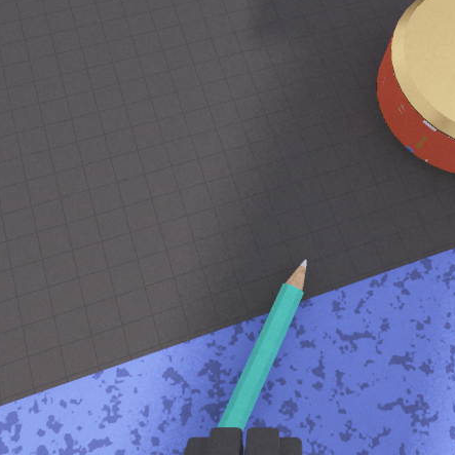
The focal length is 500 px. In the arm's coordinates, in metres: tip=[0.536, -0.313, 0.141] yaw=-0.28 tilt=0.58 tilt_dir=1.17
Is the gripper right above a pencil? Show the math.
Pencil: at (264, 351)
Spot straight below the gripper: (247, 422)
Gap right in the image ≈ 0.006 m
Gap up in the image ≈ 0.026 m
Image right, in the arm's axes = (cos(yaw), sin(yaw)) = (cos(-0.28), sin(-0.28)) = (0.961, -0.276)
Image up, in the arm's axes = (-sin(yaw), cos(yaw)) = (0.276, 0.961)
Move = gap right × image right + gap up × image up = 0.006 × (0.961, -0.276) + 0.026 × (0.276, 0.961) = (0.013, 0.023) m
New position = tip + move = (0.536, -0.313) + (0.013, 0.023) = (0.549, -0.290) m
Length of the move = √(0.013² + 0.023²) = 0.026 m
Lined up (within 0.02 m)? 0.026 ≥ 0.02, so no
